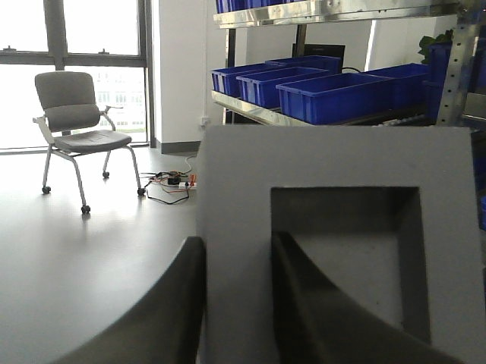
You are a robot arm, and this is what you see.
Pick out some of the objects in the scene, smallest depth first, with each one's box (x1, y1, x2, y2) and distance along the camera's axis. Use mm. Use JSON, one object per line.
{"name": "blue plastic bin", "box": [428, 38, 486, 91], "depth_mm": 1601}
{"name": "blue plastic bin", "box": [276, 74, 393, 124], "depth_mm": 1690}
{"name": "blue plastic bin", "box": [365, 64, 429, 108], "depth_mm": 1854}
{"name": "blue plastic bin", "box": [236, 67, 330, 108], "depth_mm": 2104}
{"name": "blue plastic bin", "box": [212, 63, 279, 97], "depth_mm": 2567}
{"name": "blue plastic bin", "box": [265, 55, 342, 74], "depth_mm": 2682}
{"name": "gray office chair", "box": [33, 71, 145, 214], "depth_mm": 2689}

